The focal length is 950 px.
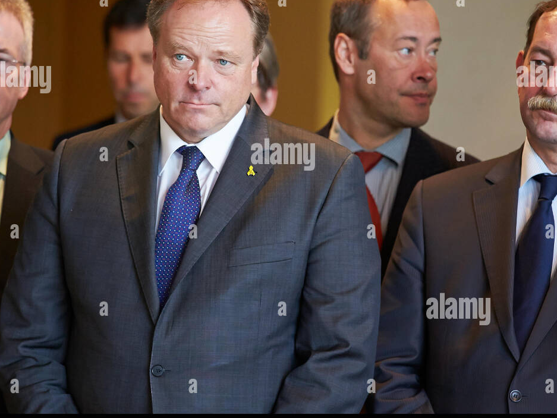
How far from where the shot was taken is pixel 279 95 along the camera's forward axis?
15.0 feet

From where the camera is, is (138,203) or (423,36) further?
(423,36)

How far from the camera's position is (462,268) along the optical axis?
2595mm

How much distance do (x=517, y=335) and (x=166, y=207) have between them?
98 centimetres

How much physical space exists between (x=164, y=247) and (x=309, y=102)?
2233 millimetres

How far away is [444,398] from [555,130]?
785 mm

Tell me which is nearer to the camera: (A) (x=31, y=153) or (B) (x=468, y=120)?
(A) (x=31, y=153)

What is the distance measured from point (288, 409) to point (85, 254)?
0.64 m

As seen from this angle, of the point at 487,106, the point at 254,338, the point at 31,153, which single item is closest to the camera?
the point at 254,338

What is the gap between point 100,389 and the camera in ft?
7.84

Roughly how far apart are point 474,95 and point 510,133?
0.75 feet

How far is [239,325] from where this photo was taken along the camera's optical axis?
2328 mm

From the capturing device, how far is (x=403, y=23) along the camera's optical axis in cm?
334

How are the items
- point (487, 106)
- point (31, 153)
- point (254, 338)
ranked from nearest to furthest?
point (254, 338) < point (31, 153) < point (487, 106)

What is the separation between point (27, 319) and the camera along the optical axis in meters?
2.44

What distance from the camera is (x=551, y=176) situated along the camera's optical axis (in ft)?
8.54

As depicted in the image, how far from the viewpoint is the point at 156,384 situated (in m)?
2.33

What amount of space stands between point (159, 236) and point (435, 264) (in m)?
0.77

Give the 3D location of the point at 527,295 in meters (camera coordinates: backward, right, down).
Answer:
(-2.53, 0.66, 0.23)

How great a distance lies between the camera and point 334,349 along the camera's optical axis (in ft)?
7.63

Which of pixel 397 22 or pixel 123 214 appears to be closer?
pixel 123 214

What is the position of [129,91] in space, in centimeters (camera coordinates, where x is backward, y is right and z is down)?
(-403, -64, -50)

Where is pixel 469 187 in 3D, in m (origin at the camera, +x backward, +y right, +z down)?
(-2.70, 0.54, -0.06)
